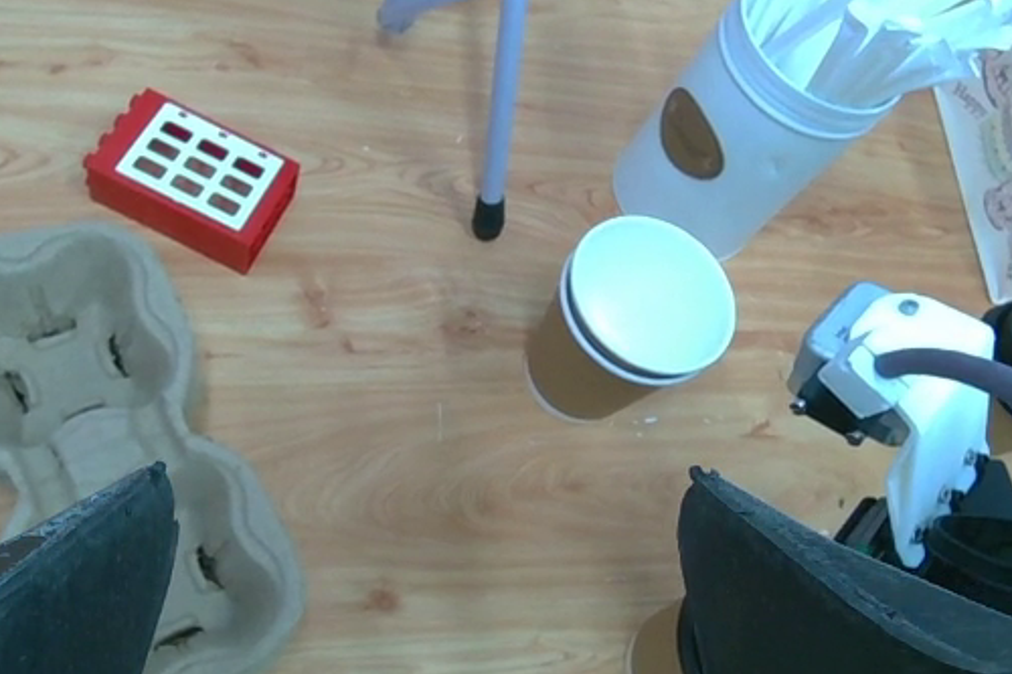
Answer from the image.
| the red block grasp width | 68 millimetres. |
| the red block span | 103 millimetres. |
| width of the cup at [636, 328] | 112 millimetres. |
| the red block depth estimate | 472 millimetres. |
